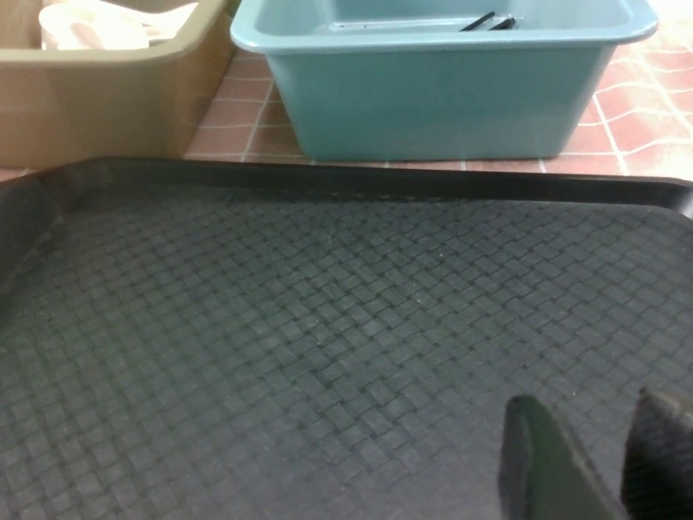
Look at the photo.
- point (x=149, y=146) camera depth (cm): 42.4
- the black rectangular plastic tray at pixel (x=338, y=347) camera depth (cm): 30.8
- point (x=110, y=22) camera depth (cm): 57.6
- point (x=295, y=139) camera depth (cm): 46.0
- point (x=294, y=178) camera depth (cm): 40.8
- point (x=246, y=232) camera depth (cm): 37.9
